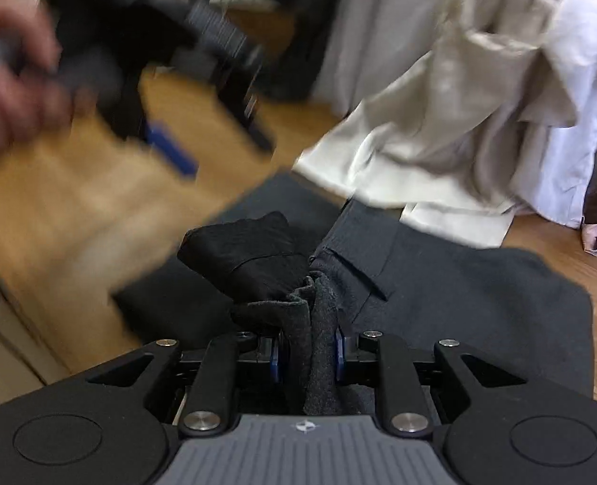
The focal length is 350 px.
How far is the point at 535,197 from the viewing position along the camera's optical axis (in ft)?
1.371

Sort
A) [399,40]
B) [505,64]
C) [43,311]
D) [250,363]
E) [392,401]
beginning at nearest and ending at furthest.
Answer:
[392,401], [250,363], [43,311], [505,64], [399,40]

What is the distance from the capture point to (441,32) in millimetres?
351

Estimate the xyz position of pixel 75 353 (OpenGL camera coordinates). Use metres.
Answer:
(-0.149, -0.074, -0.198)

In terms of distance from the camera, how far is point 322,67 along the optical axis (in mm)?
525

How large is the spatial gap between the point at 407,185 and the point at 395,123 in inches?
3.78

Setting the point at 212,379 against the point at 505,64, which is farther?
the point at 505,64

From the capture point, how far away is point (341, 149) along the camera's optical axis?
0.443 m

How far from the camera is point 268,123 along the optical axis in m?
0.487

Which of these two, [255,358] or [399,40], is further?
[399,40]

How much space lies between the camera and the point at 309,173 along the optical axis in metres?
0.398

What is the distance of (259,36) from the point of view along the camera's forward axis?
0.613 meters

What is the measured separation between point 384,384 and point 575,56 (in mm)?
462

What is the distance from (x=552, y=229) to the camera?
42.6cm

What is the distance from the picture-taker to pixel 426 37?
395 millimetres

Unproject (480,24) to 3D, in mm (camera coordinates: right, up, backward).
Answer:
(229, 275, -350)

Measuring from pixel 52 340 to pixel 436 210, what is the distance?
1.291 ft

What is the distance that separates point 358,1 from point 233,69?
15.84 inches

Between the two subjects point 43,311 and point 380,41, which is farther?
point 380,41

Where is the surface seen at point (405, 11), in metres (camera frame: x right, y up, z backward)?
(0.142, 0.308, -0.392)

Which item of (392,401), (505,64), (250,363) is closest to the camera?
(392,401)

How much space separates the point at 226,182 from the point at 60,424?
1.094 ft

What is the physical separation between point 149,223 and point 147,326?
116 mm
